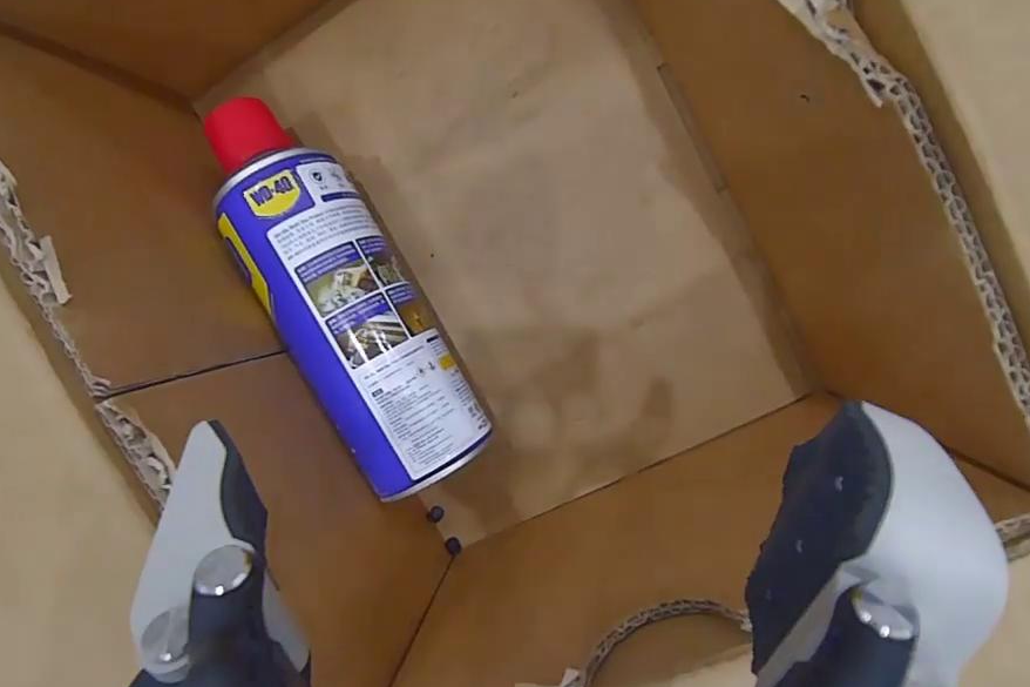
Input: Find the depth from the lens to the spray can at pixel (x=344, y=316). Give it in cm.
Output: approximately 23.9 cm
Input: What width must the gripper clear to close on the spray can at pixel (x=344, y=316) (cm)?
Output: approximately 6.3 cm
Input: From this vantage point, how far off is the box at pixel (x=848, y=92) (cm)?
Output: approximately 13.3 cm
